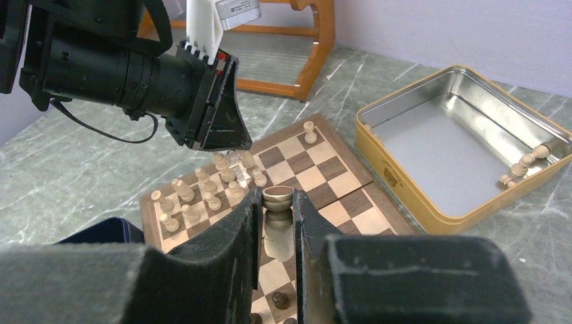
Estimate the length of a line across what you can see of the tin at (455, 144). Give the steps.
Physical span: about 19.7 cm
Edges: (387, 184), (525, 104)
Span in pixels = sqrt((525 - 387)^2 + (184 - 104)^2) = 160 px
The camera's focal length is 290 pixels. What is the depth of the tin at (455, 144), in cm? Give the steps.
Depth = focal length * physical span / span in pixels = 290 * 19.7 / 160 = 35.7 cm
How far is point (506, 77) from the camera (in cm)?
44.9
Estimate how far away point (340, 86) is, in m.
0.508
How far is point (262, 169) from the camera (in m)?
0.402
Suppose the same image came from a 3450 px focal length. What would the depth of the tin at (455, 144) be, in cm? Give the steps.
Depth = focal length * physical span / span in pixels = 3450 * 19.7 / 160 = 424.8 cm
